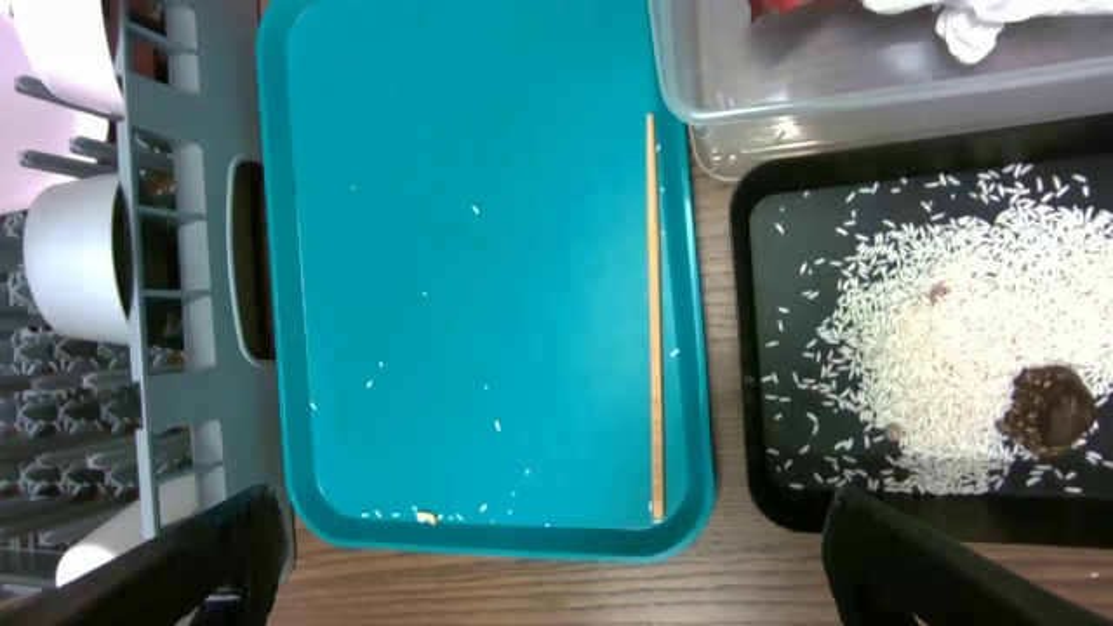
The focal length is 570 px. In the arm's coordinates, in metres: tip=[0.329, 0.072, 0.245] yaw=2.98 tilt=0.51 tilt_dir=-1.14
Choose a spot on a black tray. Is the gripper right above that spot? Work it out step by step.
Black tray: at (750, 348)
Where the gripper would land: (680, 368)
Offset right in the picture ≈ 0.039 m
Offset up in the picture ≈ 0.012 m
Picture right, in the arm's axes = (cos(yaw), sin(yaw)) = (cos(2.98), sin(2.98)) = (-0.987, 0.161)
Picture up, in the arm's axes = (-sin(yaw), cos(yaw)) = (-0.161, -0.987)
Move = offset right * picture right + offset up * picture up = 0.039 * (-0.987, 0.161) + 0.012 * (-0.161, -0.987) = (-0.040, -0.006) m
Goal = tip + move = (0.329, 0.072) + (-0.040, -0.006) = (0.289, 0.066) m
Distance to move = sqrt((-0.040)^2 + (-0.006)^2) = 0.040 m
Lined up (within 0.02 m)? 0.040 >= 0.02, so no
